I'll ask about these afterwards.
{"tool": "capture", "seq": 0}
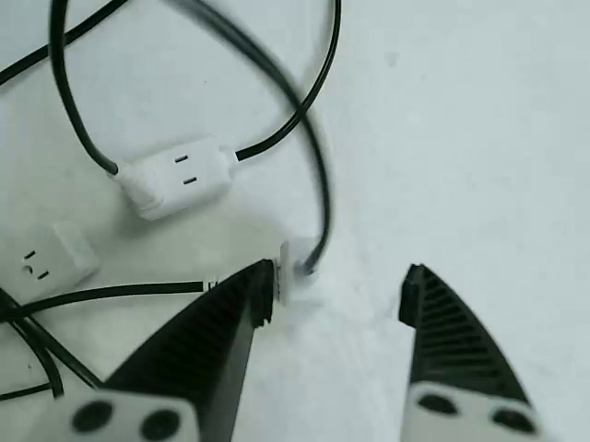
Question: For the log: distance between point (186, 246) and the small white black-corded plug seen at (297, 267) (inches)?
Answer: 2.3 inches

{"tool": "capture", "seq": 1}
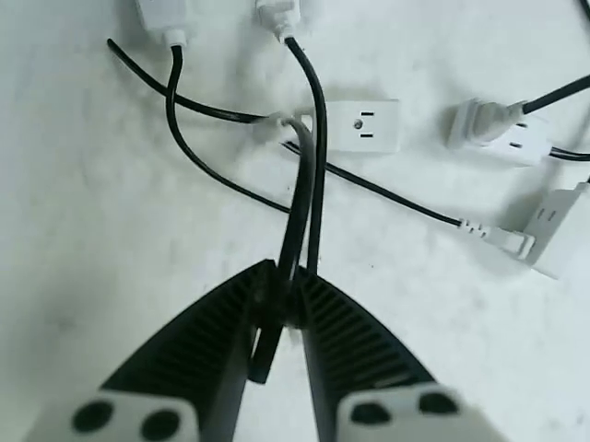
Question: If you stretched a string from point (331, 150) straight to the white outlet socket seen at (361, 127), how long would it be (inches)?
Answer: 0.8 inches

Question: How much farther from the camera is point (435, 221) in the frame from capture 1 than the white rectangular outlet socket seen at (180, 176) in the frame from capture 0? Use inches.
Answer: 1.9 inches

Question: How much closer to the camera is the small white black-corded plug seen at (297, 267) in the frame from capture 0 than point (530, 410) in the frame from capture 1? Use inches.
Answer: 1.6 inches

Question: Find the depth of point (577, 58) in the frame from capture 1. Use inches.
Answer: 9.6 inches

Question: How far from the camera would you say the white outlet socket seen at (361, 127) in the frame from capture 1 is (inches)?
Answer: 8.8 inches

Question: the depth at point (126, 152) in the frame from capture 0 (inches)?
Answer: 8.6 inches

